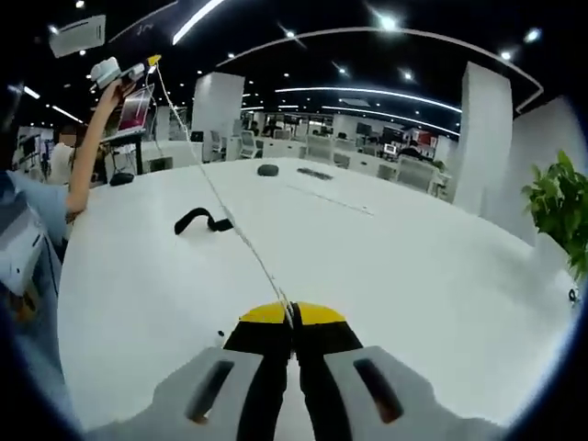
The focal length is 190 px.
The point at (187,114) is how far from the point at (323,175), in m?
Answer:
It's about 5.38 m.
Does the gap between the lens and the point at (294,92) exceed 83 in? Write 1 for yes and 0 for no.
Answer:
1
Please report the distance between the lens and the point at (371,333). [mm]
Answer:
149 mm.
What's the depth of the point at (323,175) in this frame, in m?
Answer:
That's 0.76 m.
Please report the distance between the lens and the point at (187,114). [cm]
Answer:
Estimated at 425 cm.
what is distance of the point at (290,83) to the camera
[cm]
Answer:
Depth: 439 cm.
